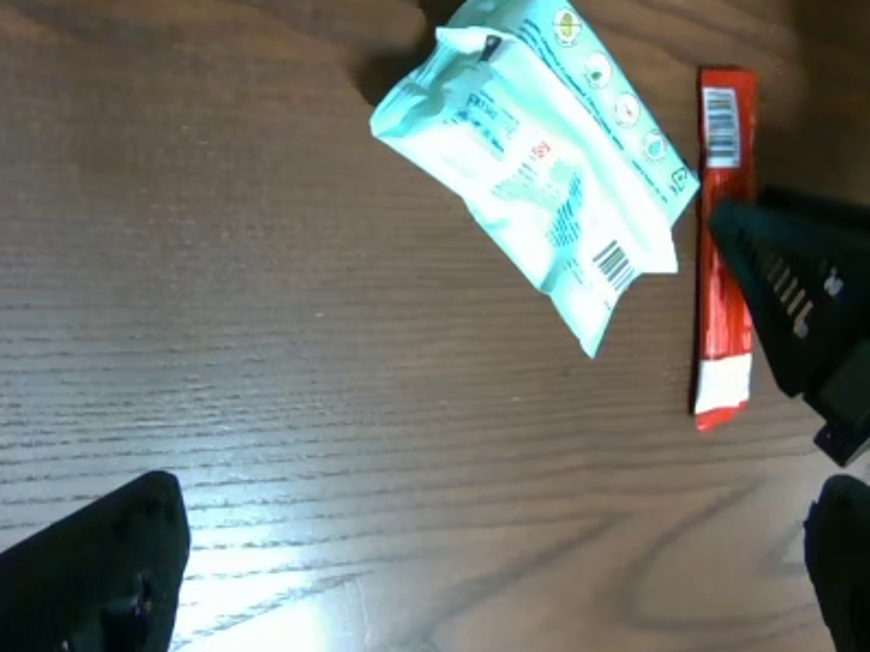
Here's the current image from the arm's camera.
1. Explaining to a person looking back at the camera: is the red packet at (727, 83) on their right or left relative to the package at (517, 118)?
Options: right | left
left
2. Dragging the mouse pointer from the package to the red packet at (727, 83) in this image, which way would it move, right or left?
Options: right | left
right
